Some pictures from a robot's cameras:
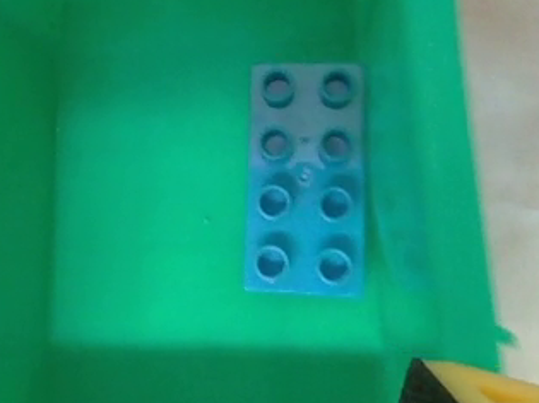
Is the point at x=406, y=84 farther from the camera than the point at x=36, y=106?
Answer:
no
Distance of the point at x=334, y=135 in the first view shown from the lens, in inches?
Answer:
Looks like 7 inches.
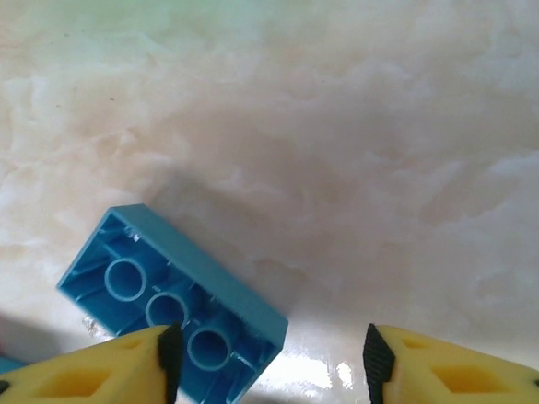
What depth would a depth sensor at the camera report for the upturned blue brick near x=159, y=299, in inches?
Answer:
I'd estimate 4 inches.
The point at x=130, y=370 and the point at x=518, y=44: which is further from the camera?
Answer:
the point at x=518, y=44
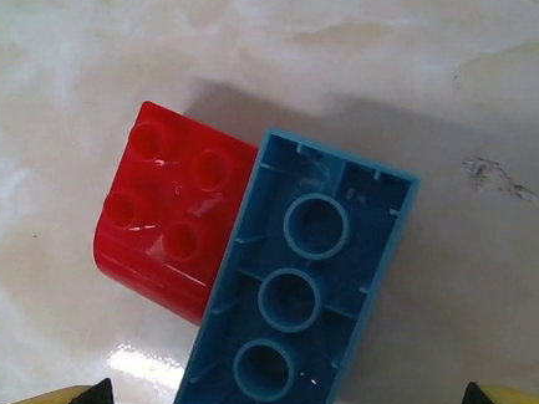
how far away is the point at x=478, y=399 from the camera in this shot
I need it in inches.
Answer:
About 3 inches from the camera.
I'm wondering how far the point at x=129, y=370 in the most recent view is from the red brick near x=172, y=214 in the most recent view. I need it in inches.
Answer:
It comes to 2 inches.
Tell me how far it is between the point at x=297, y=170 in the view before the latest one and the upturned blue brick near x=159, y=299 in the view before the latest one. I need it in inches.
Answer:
Approximately 2 inches.
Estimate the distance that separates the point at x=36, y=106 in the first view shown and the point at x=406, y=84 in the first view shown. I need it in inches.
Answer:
Straight line: 4 inches.
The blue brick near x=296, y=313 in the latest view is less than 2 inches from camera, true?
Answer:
no
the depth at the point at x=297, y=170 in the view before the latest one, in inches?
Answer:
5 inches or so.
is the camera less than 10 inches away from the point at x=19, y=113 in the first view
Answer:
yes
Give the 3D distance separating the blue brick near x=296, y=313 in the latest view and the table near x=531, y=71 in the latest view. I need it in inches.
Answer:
3 inches or so.
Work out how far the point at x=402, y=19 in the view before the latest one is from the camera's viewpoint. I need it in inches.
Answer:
It's 4 inches away.
